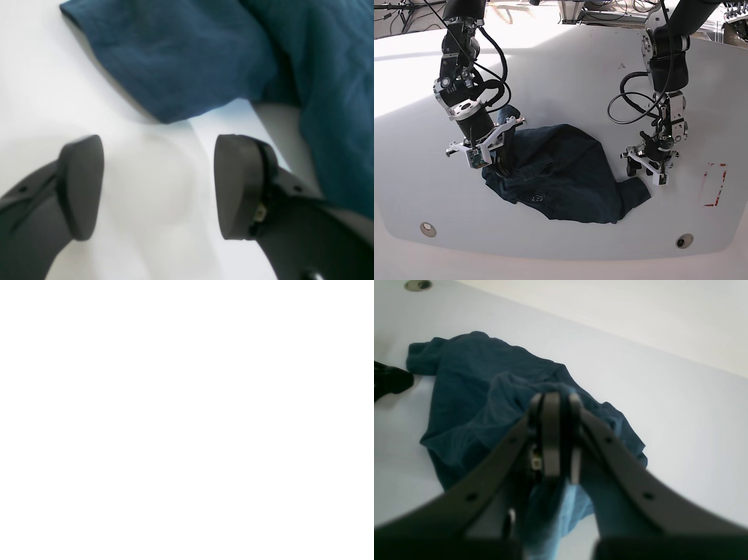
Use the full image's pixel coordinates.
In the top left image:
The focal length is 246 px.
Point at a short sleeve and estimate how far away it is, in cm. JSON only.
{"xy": [178, 58], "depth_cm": 12.0}
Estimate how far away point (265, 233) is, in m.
0.085
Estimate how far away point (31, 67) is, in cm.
12.7
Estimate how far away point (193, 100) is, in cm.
12.2
